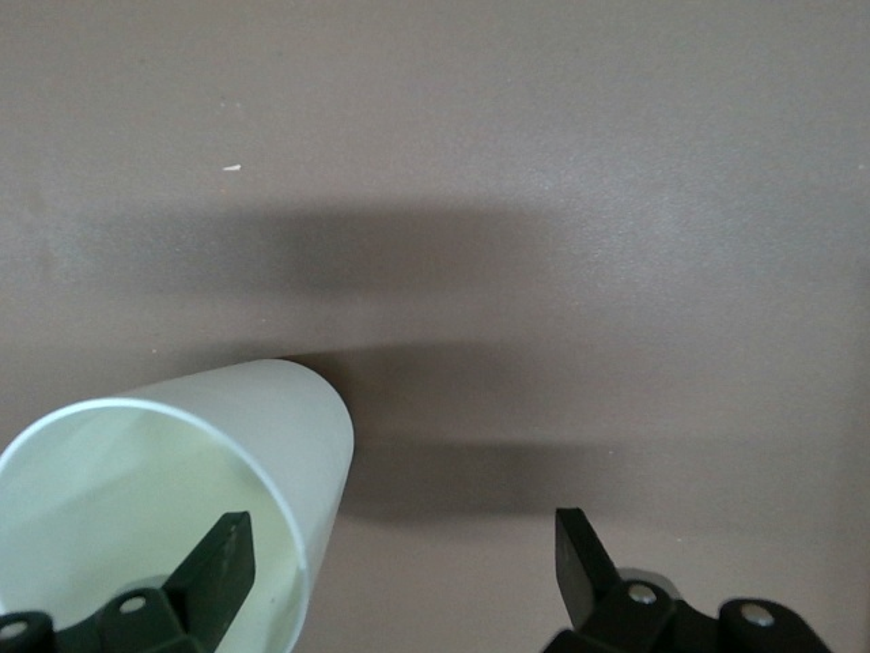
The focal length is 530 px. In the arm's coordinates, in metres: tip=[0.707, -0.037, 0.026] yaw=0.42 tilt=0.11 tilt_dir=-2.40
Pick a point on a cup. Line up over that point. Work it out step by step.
Cup: pixel (116, 483)
Spot straight below the gripper: (415, 482)
Gap right in the picture ≈ -0.082 m
Gap up in the picture ≈ 0.017 m
Picture right, in the arm's axes = (cos(yaw), sin(yaw)) = (cos(0.42), sin(0.42)) = (0.913, 0.408)
Picture up, in the arm's axes = (-sin(yaw), cos(yaw)) = (-0.408, 0.913)
Move = gap right × picture right + gap up × picture up = -0.082 × (0.913, 0.408) + 0.017 × (-0.408, 0.913) = (-0.082, -0.018) m
New position = tip + move = (0.707, -0.037) + (-0.082, -0.018) = (0.625, -0.055) m
Distance to move = √((-0.082)² + (-0.018)²) = 0.084 m
Lined up before moving (within 0.02 m)? 0.084 ≥ 0.02, so no
